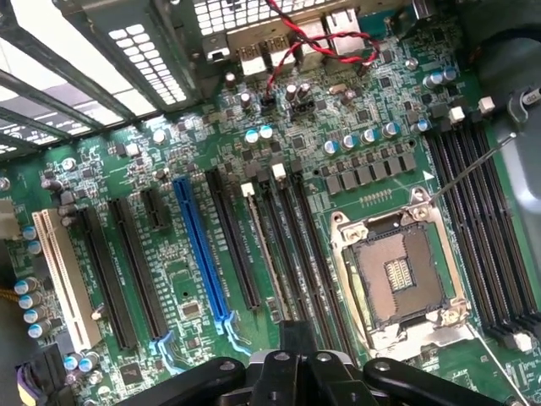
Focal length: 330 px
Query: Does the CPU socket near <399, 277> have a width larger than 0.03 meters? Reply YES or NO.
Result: YES
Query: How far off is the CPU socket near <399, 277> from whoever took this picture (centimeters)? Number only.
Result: 21.8
